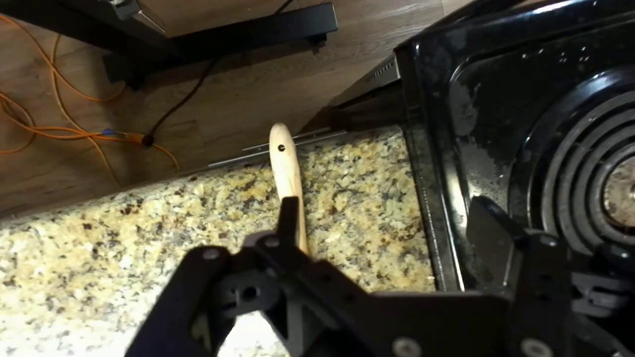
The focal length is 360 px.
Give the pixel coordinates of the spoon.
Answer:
(285, 166)

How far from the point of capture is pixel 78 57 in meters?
1.334

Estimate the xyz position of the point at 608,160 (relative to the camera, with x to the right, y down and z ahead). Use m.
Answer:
(0.198, -0.013, 0.250)

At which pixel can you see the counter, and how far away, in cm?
(356,208), 34.5 cm

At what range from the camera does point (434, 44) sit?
0.818 feet

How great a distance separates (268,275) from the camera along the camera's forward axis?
11.0 cm

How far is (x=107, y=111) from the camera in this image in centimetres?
138.0

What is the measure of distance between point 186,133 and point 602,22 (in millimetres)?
1367

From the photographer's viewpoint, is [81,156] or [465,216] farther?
[81,156]

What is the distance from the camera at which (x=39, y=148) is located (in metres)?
1.369

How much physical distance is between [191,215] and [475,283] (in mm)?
251

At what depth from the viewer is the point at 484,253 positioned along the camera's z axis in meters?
0.150

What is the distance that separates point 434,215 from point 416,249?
0.262ft

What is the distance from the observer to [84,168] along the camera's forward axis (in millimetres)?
1389

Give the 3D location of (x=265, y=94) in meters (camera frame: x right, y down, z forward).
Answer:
(-0.213, -0.331, 1.418)

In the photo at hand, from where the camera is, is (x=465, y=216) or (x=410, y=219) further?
(x=410, y=219)

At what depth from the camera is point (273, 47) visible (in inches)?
55.32

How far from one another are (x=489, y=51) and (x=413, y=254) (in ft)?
0.610
